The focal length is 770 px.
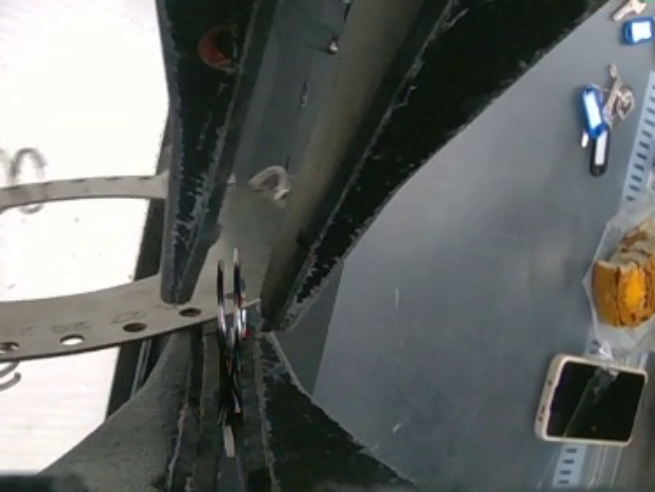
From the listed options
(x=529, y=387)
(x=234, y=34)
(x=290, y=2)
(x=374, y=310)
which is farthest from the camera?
(x=529, y=387)

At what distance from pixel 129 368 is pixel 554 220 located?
41.4 centimetres

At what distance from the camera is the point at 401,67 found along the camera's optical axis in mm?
91

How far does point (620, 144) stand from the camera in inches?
29.18

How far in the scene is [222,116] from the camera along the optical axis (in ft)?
0.317

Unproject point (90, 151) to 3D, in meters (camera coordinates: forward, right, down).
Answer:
(0.399, -0.128, -0.051)

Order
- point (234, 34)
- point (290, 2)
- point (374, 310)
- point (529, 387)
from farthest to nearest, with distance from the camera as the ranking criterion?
1. point (529, 387)
2. point (374, 310)
3. point (290, 2)
4. point (234, 34)

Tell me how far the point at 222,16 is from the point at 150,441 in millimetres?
49

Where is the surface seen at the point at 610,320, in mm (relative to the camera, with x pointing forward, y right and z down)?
(748, 262, 70)

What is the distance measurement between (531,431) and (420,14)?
0.682m

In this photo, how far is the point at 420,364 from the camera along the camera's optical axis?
605 millimetres

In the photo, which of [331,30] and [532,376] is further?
[532,376]

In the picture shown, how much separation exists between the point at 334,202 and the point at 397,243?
1.522ft

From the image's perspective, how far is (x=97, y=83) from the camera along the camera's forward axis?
0.396 metres

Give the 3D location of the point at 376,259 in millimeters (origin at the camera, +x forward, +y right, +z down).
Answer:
(557, 33, 9)

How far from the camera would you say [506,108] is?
627 mm

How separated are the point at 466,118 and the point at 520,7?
1.6 centimetres

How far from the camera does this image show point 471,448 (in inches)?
26.12

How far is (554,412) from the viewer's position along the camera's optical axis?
2.361ft

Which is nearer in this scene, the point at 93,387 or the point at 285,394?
the point at 285,394

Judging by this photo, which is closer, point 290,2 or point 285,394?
point 285,394

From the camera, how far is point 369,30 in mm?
102

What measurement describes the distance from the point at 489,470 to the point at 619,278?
214mm
